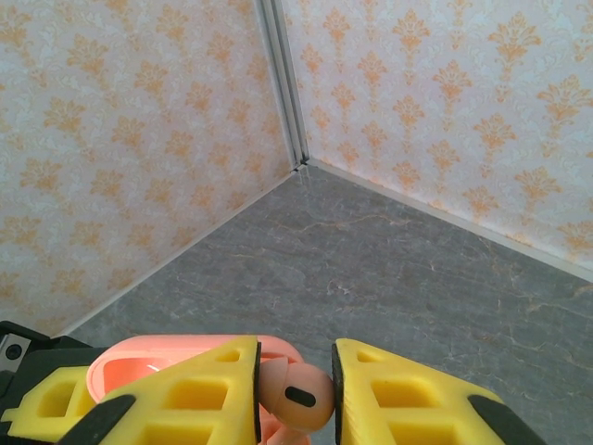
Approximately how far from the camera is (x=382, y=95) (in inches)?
24.48

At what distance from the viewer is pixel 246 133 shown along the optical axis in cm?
76.9

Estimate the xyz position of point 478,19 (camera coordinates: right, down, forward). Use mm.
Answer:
(223, -250, 448)

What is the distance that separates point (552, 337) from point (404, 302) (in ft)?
0.594

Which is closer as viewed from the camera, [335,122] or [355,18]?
[355,18]

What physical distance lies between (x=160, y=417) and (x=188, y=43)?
0.670 m

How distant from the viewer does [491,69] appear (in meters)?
0.470

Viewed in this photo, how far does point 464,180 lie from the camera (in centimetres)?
59.5

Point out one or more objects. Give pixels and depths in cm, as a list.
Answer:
- salmon-pink earbud (297, 400): 8.5 cm

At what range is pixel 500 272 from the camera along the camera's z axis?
527 mm

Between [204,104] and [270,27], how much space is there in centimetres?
19.4

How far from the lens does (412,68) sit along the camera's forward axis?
55.2 centimetres

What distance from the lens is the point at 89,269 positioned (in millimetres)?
647

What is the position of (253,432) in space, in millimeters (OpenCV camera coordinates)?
(-9, 40, 67)

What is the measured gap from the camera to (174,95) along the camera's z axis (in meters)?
0.633

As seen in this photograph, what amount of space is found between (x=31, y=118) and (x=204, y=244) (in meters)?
0.329

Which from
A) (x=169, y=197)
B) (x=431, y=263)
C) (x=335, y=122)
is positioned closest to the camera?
(x=431, y=263)

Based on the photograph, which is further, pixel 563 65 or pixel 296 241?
pixel 296 241
